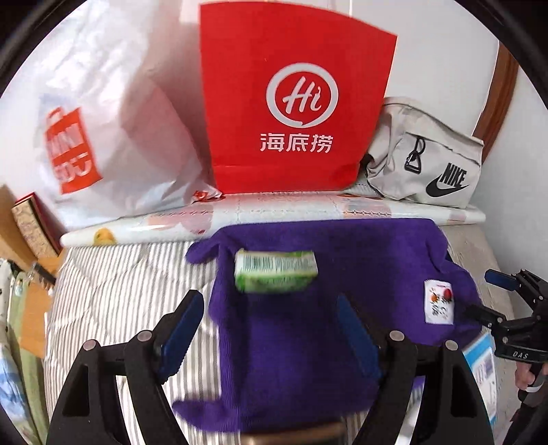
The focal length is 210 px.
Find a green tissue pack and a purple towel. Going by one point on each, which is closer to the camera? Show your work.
Green tissue pack: at (276, 271), depth ≈ 18.3 cm
Purple towel: at (308, 301), depth ≈ 22.1 cm
Compare the depths: 18.3 < 22.1
Closer: green tissue pack
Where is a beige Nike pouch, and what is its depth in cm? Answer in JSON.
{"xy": [428, 161], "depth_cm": 26.3}
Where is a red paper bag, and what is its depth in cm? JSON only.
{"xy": [295, 103], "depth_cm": 20.5}
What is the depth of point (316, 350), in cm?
18.8
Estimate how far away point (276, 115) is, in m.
0.217
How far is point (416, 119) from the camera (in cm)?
23.7
